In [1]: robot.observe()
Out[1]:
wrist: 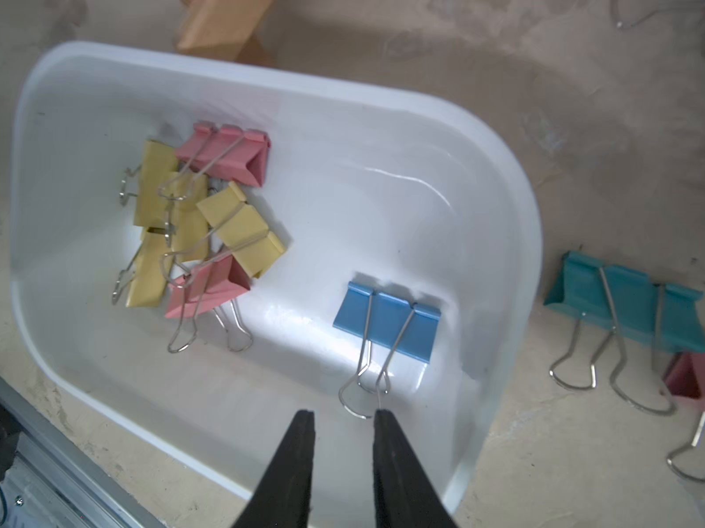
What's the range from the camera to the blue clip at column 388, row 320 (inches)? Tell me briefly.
Depth: 6.3 inches.
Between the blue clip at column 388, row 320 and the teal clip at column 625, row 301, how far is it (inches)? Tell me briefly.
Around 4.0 inches.
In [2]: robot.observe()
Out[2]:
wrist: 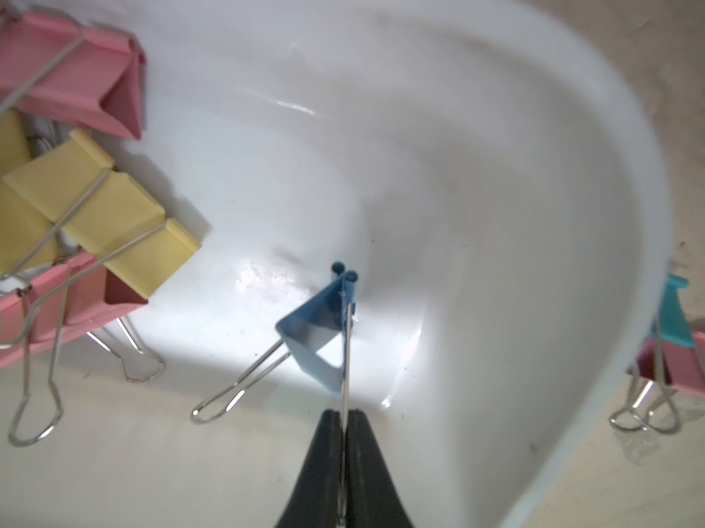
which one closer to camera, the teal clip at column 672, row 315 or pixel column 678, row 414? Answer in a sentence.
The closer one is the teal clip at column 672, row 315.
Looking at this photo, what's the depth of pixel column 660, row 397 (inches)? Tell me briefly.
It's about 6.2 inches away.
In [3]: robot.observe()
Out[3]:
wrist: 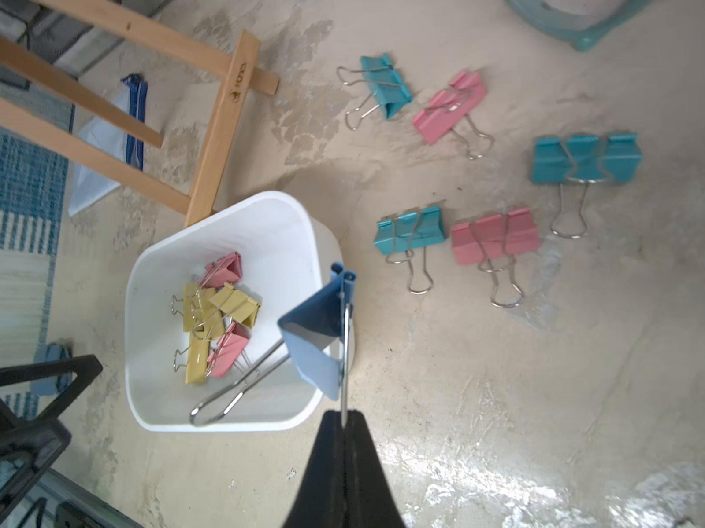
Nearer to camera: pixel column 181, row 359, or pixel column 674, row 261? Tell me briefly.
Should be pixel column 674, row 261.
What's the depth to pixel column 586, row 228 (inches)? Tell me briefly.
Pixel column 586, row 228 sits about 7.6 inches away.
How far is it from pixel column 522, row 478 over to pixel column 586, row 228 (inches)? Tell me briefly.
~6.1 inches
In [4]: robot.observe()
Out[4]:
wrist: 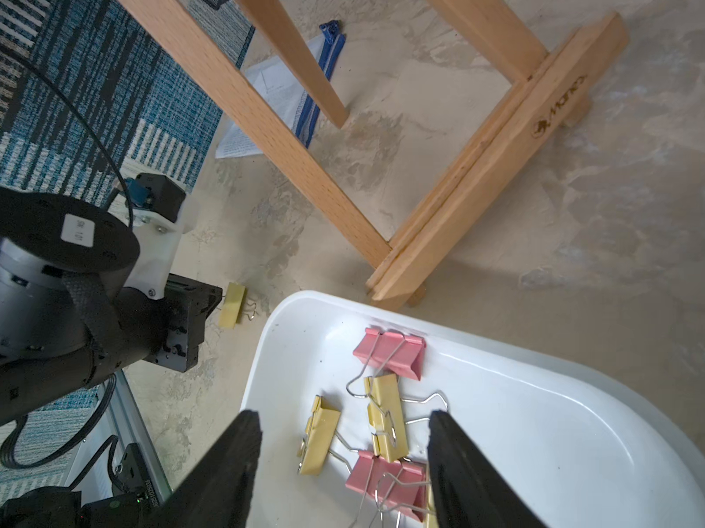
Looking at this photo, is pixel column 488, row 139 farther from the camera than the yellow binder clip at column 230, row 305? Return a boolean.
False
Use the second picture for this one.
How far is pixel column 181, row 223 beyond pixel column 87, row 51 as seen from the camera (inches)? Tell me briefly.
About 1.1 inches.
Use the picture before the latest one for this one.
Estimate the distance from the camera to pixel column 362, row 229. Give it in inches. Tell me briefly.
Its depth is about 10.4 inches.
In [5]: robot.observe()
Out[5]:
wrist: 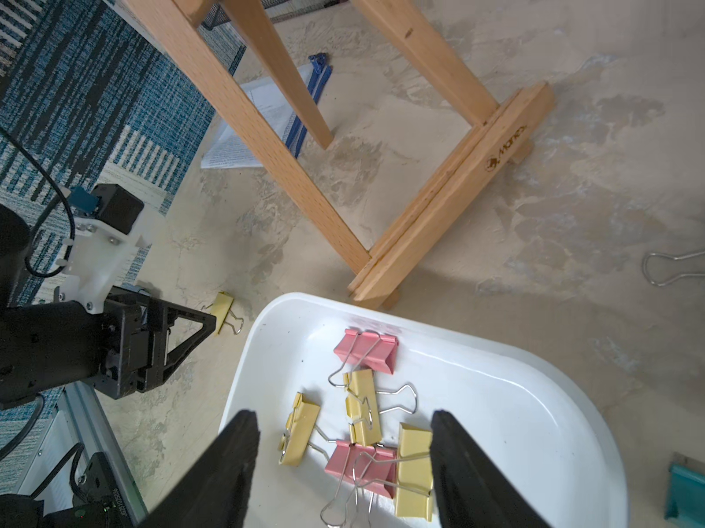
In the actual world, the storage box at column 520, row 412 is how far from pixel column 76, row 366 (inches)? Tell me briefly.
I get 12.2 inches.
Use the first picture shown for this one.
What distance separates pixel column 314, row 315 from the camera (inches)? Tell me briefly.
That's 7.2 inches.
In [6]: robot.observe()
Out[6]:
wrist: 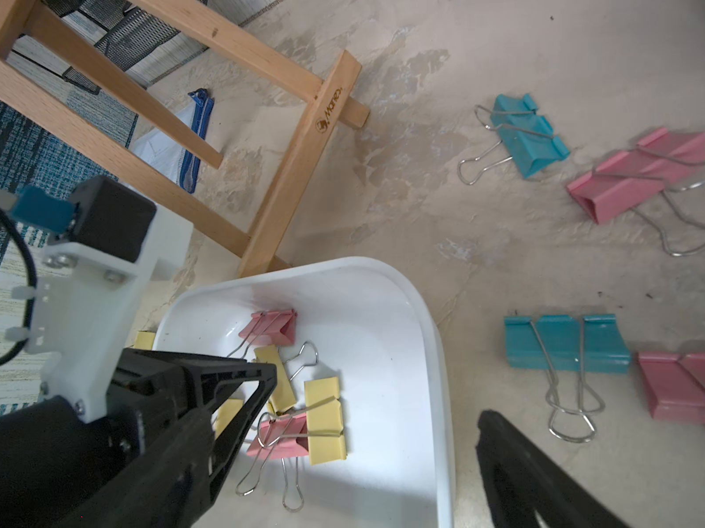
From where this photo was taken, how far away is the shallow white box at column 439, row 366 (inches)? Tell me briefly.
Roughly 5.5 inches from the viewpoint.
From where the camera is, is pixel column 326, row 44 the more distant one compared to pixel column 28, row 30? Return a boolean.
True
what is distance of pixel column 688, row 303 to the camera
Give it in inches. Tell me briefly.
The camera is 5.9 inches from pixel column 688, row 303.
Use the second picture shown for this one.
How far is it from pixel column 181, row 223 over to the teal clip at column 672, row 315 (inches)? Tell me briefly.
Close to 7.7 inches.
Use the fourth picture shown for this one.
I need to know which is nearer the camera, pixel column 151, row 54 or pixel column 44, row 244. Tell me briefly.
The closer one is pixel column 44, row 244.
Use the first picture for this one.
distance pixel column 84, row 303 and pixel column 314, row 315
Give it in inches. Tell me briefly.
Just about 5.8 inches.
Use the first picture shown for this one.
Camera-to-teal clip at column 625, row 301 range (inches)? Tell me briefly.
That's 5.1 inches.
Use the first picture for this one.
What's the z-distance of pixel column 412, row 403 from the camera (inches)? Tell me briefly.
It's roughly 6.8 inches from the lens.
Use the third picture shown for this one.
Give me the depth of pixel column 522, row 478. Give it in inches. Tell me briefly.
7.7 inches or so.
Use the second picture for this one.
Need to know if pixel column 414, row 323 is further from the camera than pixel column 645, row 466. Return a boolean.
False
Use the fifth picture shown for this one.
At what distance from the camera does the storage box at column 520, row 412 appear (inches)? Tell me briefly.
The depth is 8.0 inches.
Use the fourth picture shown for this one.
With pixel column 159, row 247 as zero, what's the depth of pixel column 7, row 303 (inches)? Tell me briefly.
My estimate is -4.0 inches.
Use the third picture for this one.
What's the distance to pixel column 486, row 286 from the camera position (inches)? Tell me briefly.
Its depth is about 8.5 inches.
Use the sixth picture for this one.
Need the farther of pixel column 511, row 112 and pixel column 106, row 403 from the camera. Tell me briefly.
Pixel column 511, row 112 is farther.
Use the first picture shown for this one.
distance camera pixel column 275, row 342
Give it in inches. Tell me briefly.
Pixel column 275, row 342 sits about 7.6 inches away.
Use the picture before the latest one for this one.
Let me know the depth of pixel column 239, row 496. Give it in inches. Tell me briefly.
I'd say 3.2 inches.
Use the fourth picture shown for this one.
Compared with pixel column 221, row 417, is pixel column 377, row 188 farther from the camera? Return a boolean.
False
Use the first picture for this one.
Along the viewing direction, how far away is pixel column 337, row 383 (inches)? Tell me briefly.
Looks like 7.0 inches.
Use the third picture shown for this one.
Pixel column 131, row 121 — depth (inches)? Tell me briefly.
It's roughly 14.6 inches from the lens.
